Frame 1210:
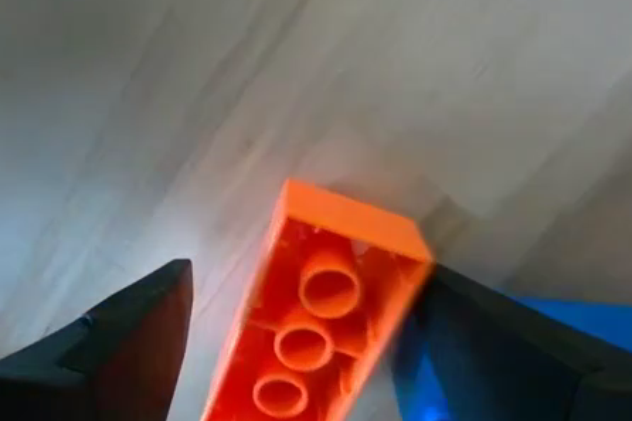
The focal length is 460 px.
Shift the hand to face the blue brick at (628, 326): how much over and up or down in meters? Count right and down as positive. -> [0.076, 0.010]
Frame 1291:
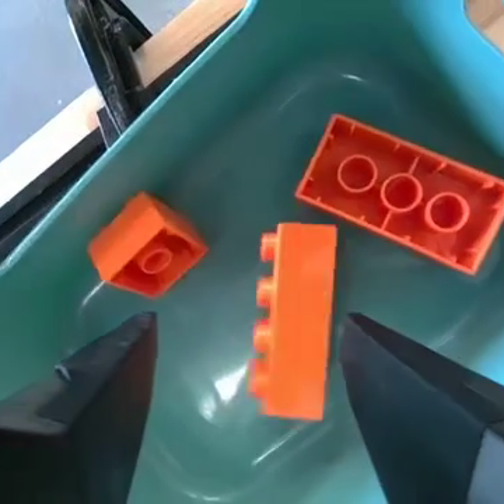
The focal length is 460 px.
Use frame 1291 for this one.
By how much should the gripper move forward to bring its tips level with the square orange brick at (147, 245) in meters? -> 0.070
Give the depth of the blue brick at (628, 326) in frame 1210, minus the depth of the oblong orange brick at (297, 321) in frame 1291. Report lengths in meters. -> -0.046
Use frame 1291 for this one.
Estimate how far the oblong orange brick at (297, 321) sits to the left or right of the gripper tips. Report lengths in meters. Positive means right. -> 0.018
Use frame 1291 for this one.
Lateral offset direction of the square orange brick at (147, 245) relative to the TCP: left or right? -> left
